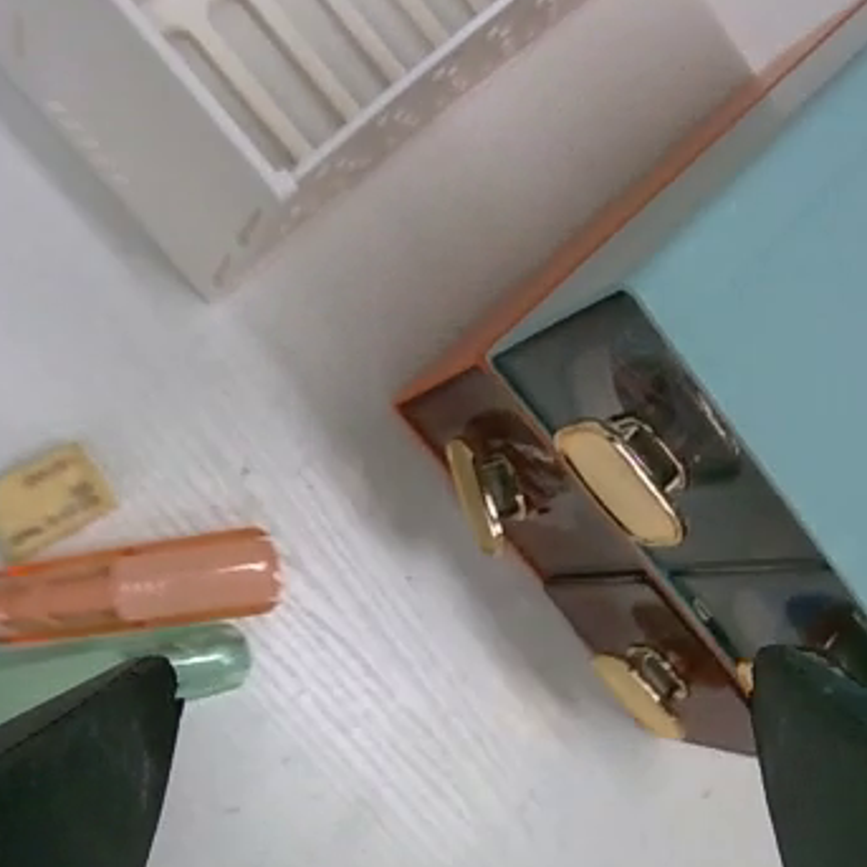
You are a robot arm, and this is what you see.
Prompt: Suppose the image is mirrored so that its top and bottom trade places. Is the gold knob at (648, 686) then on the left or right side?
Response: Right

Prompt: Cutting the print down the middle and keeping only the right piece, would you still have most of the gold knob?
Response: Yes

